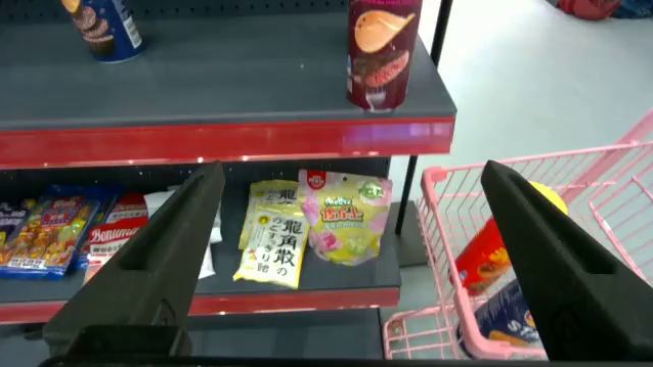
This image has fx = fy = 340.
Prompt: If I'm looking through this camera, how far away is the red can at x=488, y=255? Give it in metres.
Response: 0.459 metres or so.

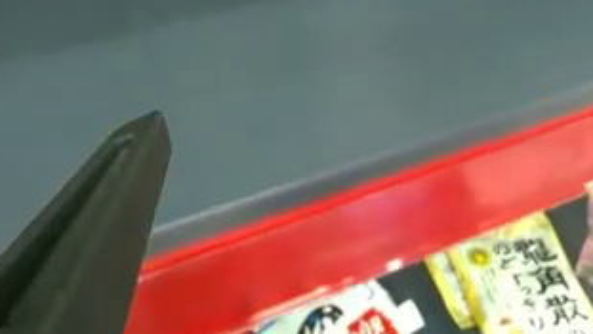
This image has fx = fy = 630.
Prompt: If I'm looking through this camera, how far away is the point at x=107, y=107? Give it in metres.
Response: 0.293 metres or so.

